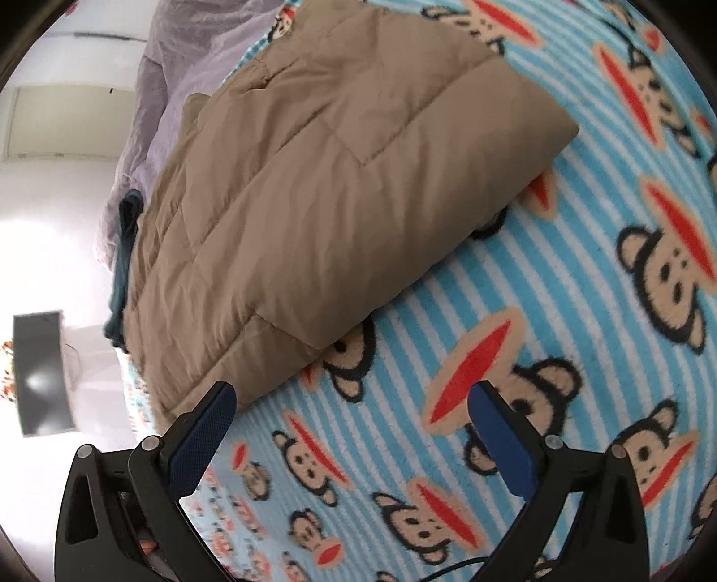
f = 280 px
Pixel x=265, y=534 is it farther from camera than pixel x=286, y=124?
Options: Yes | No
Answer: Yes
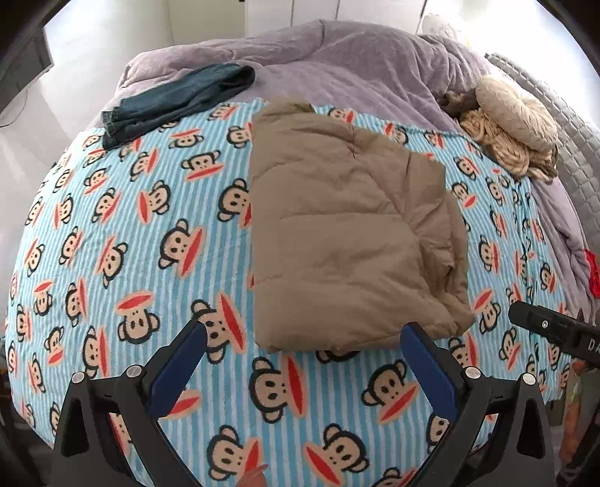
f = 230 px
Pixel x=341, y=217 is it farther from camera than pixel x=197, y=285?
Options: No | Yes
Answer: No
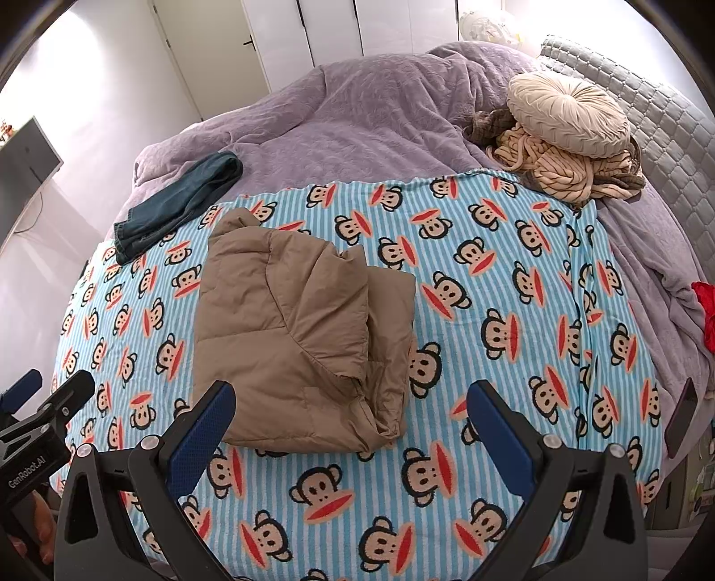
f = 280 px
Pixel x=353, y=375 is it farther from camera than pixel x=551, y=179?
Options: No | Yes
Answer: No
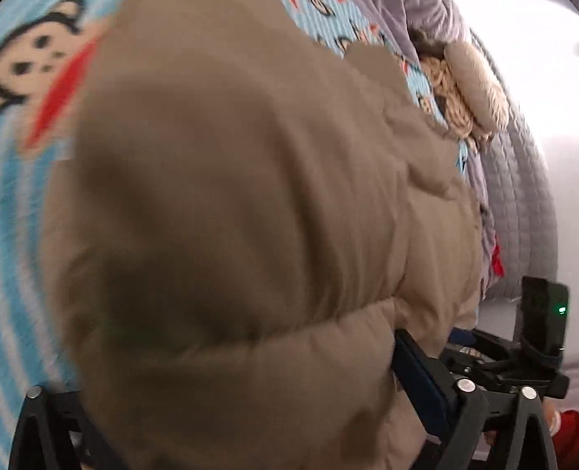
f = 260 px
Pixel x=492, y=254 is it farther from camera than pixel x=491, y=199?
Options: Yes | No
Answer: No
